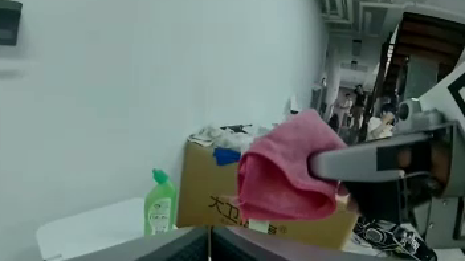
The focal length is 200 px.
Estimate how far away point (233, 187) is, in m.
0.85
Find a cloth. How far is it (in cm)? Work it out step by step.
Position in the image: (276, 186)
Opposite edges: (291, 119), (291, 219)
Size in the image = 219 - 119 = 100 px
Physical size ≈ 9.6 cm
Depth = focal length × physical size / size in the image = 200 × 9.6 / 100 = 19.2 cm
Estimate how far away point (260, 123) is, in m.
1.68
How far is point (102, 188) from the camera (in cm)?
69.6
